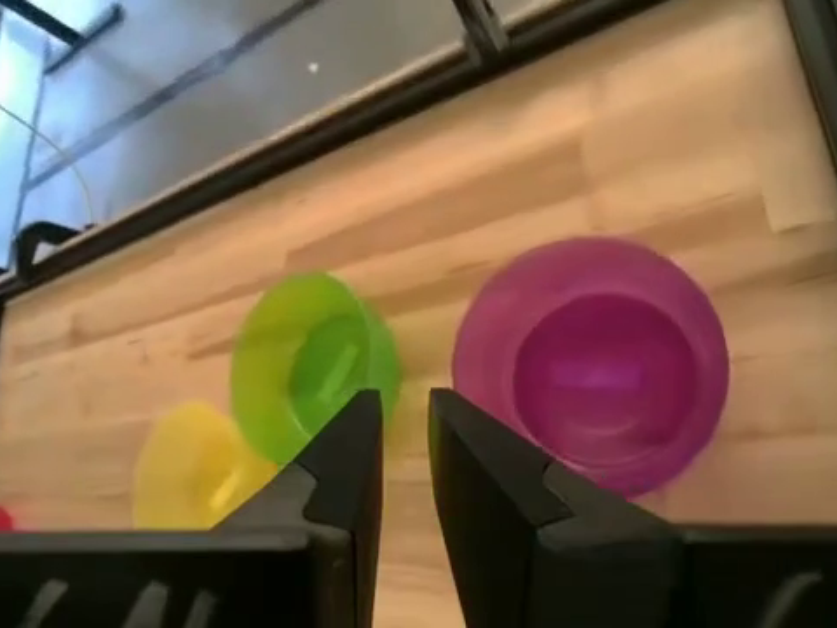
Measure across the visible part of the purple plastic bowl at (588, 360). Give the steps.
Real size ≈ 13.5 cm
Edges: (492, 279), (714, 427)
Size in pixels = √((714 − 492)² + (427 − 279)²) = 267 px
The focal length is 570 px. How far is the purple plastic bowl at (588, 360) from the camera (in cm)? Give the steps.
Distance = focal length × real size ÷ size in pixels = 570 × 13.5 ÷ 267 = 28.8 cm
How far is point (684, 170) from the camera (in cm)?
29.3
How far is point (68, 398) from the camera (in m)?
0.608
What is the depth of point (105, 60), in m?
3.040
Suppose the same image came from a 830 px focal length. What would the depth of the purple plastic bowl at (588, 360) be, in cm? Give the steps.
Distance = focal length × real size ÷ size in pixels = 830 × 13.5 ÷ 267 = 42.0 cm
